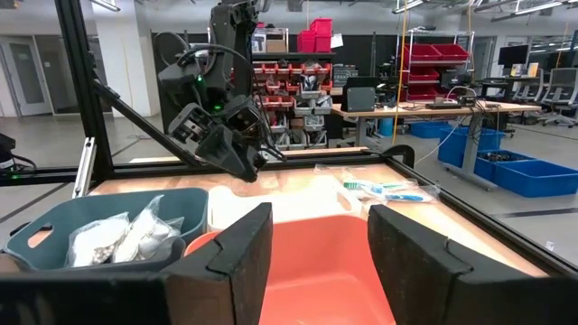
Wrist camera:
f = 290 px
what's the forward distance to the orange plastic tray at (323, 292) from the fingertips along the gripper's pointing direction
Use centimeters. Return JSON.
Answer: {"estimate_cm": 18.7}
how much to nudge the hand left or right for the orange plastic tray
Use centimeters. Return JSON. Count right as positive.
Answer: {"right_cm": 3.1}
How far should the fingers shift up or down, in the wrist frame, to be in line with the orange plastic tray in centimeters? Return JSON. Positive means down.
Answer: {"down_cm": 22.0}
